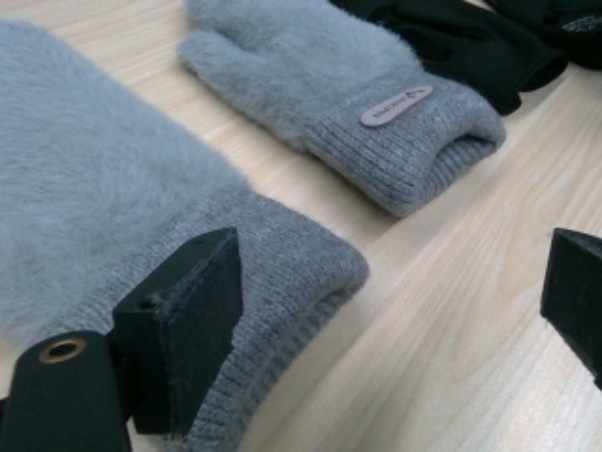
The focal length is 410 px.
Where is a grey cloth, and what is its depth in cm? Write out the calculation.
Location: (93, 185)
Edges: (27, 344), (179, 129)
Span in the image = √((179 − 27)² + (344 − 129)²) = 263 px
True span ≈ 9.5 cm
Distance = focal length × true span ÷ span in the image = 410 × 9.5 ÷ 263 = 14.8 cm
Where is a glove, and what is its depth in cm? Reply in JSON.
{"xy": [305, 68], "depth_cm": 20.5}
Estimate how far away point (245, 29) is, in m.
0.225
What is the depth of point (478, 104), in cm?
18.3
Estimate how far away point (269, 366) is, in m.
0.130
